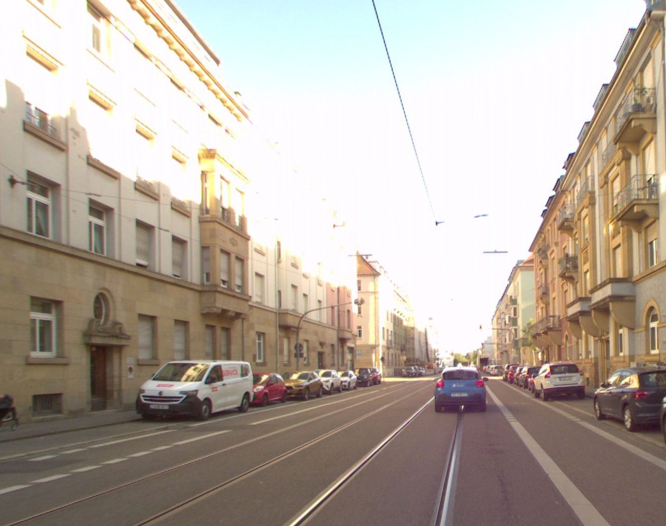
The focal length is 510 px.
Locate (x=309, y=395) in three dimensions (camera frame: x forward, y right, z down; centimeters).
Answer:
(2738, -113, 684)

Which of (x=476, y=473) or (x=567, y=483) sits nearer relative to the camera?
(x=567, y=483)

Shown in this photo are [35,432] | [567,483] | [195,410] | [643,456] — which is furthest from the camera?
[195,410]

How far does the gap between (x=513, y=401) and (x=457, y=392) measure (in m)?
6.05

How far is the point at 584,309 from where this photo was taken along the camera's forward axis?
2648 centimetres

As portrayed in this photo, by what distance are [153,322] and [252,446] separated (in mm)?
13576

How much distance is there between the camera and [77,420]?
17.8 metres

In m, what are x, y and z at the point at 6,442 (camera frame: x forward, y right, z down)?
(13.28, -7.12, 4.14)

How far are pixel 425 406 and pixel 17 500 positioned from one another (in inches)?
550

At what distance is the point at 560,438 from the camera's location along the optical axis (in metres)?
9.17

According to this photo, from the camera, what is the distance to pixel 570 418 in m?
12.9

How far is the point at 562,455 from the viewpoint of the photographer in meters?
7.48

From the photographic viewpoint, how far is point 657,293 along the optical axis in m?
17.6

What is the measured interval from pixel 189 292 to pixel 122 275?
14.7 feet

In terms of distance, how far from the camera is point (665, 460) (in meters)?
6.61

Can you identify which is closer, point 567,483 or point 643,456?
point 567,483

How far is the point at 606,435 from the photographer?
9411mm

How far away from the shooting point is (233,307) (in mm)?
27806

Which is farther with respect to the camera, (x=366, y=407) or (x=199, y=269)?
(x=199, y=269)

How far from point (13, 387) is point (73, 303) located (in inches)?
131

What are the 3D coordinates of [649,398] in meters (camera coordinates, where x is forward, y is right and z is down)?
(9.48, 6.77, 2.75)

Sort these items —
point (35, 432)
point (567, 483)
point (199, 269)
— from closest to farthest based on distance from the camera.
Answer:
point (567, 483) → point (35, 432) → point (199, 269)

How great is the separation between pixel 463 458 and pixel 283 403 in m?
18.0
